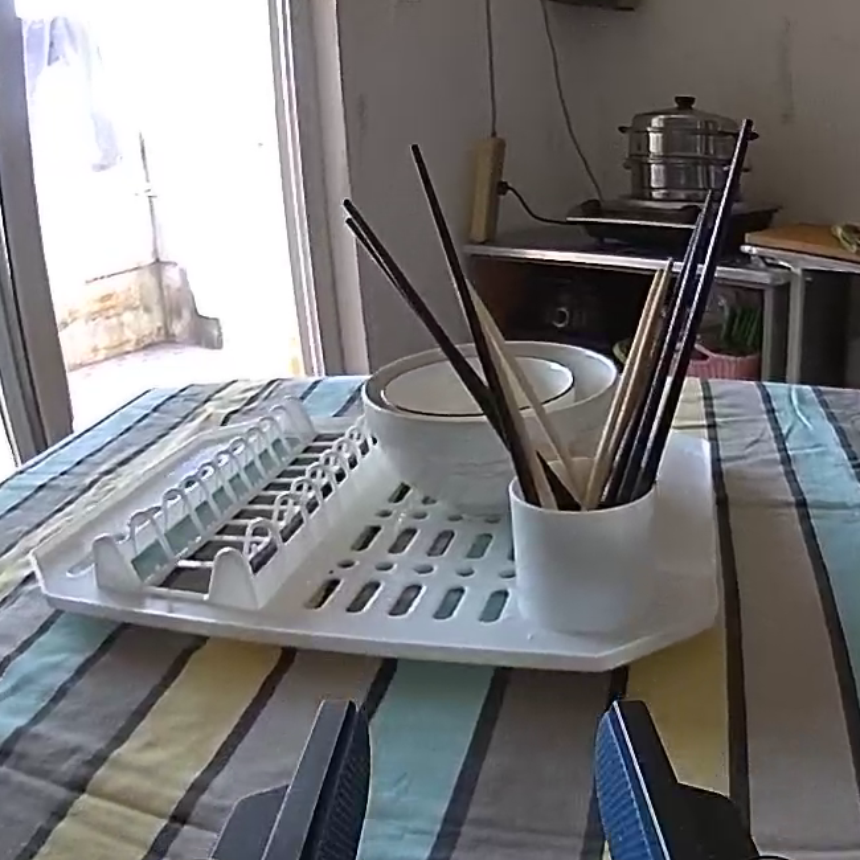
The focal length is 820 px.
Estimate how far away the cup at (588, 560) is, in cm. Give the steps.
True size ≈ 6.1 cm
Endpoints: (515, 560), (652, 560)
Size in the image = 652 − 515 = 137 px
Depth = focal length × true size / size in the image = 820 × 6.1 / 137 = 36.5 cm
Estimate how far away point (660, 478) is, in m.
0.508
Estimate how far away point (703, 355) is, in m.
1.442
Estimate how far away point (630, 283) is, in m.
1.653
